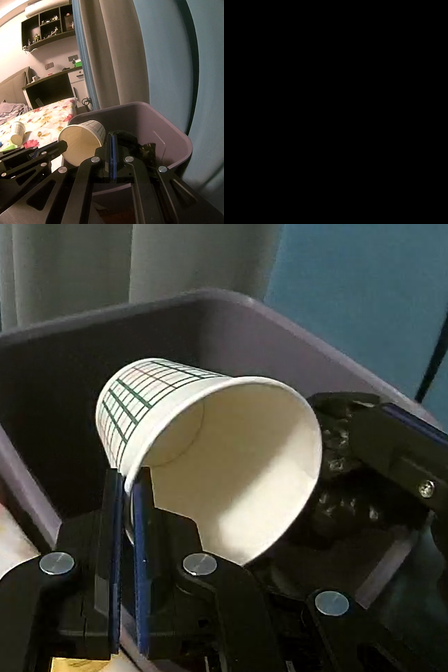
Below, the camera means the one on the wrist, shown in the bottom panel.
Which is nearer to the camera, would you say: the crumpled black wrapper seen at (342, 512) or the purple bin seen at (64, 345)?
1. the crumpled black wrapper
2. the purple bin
1. the crumpled black wrapper
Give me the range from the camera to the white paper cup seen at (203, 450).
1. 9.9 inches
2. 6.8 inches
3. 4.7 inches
2. 6.8 inches
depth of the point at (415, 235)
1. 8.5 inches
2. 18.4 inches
1. 8.5 inches
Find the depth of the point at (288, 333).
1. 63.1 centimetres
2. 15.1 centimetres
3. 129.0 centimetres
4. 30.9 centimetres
4. 30.9 centimetres
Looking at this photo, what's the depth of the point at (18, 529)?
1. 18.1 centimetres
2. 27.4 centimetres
1. 18.1 centimetres
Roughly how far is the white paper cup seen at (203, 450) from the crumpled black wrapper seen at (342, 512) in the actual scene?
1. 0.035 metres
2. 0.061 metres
2. 0.061 metres
